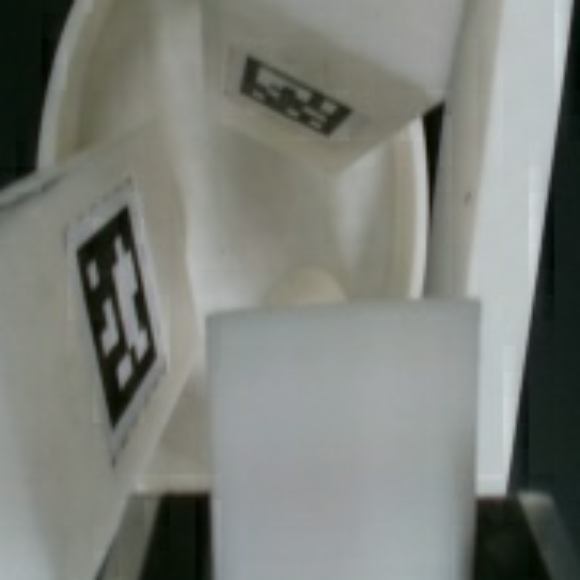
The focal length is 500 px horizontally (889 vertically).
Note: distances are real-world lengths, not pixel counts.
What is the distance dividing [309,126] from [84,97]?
72 mm

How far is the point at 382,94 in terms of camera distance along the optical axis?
0.077 meters

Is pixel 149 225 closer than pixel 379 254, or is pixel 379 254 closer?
pixel 149 225

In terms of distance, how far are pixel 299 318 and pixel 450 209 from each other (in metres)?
0.088

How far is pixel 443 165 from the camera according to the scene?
15.0 centimetres

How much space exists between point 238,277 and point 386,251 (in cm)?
4.7

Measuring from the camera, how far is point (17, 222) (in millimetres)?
84

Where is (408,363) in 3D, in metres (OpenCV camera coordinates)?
(0.017, 0.006, 0.071)

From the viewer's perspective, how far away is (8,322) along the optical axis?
0.261 feet

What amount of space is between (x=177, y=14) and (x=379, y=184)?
66 mm

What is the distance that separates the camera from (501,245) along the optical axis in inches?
5.44

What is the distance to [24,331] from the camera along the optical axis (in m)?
0.083

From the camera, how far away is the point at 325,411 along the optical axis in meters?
0.071

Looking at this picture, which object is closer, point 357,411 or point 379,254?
point 357,411

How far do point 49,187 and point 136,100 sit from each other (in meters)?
0.056

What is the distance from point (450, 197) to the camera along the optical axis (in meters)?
0.146

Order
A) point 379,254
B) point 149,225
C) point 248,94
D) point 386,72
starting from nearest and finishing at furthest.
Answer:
point 386,72
point 248,94
point 149,225
point 379,254

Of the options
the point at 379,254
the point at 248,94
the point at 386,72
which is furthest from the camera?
the point at 379,254

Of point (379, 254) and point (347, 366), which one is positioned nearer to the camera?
point (347, 366)

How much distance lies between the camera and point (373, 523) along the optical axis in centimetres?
7.2

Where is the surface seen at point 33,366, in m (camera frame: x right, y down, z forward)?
(-0.042, 0.007, 0.084)

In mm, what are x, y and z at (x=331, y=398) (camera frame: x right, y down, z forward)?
(6, 9, 71)
